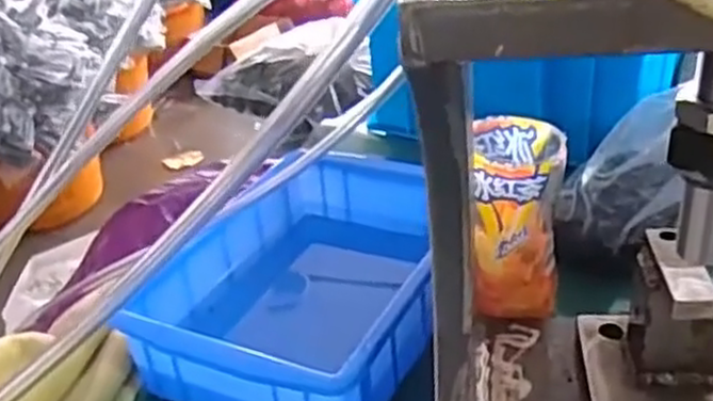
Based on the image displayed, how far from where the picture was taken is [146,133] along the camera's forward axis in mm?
2698

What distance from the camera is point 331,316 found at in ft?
2.27

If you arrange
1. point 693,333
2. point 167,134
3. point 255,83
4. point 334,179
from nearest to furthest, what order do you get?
point 693,333
point 334,179
point 255,83
point 167,134

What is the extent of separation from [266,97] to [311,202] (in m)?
0.41

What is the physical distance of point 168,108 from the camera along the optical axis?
2.75 meters

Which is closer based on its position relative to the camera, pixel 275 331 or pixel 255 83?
pixel 275 331

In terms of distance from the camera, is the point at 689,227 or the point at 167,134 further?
the point at 167,134

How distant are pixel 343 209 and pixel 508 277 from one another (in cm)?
18.1

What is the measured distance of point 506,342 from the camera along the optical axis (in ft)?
1.68

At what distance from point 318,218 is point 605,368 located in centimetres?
29.5

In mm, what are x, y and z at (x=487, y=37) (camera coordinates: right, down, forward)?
(40, -49, 237)

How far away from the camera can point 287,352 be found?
0.66 m

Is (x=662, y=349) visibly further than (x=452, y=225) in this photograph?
Yes

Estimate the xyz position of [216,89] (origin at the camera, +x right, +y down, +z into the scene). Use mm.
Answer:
(-195, -156, 1094)

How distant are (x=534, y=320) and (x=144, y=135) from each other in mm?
2332

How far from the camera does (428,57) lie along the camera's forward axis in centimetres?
24.3

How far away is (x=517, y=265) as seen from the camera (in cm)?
52.1

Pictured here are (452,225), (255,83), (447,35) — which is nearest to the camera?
(447,35)

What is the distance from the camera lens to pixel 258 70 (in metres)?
1.07

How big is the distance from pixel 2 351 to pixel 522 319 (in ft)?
1.18

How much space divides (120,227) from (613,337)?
0.42 m

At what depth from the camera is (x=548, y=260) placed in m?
0.54

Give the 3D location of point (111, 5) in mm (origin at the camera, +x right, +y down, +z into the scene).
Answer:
(-755, -599, 2421)
